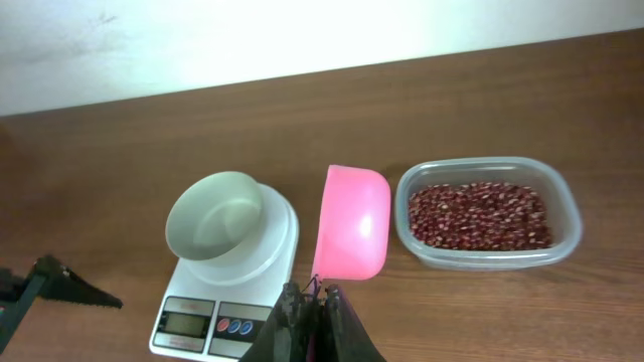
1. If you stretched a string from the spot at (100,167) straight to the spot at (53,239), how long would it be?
15 centimeters.
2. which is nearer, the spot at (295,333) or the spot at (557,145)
The spot at (295,333).
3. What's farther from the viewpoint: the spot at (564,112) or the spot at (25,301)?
The spot at (564,112).
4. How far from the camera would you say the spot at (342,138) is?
52 centimeters.
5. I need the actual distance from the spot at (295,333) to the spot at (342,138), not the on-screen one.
47 centimeters.
